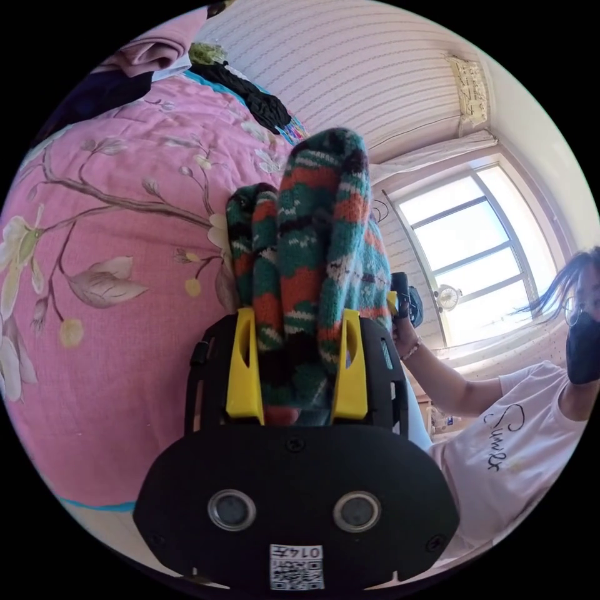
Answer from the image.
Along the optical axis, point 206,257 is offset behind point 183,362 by 35 mm.
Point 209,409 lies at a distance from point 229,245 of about 150 mm.
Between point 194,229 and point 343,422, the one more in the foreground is point 343,422.
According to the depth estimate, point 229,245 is 161 mm from the camera.
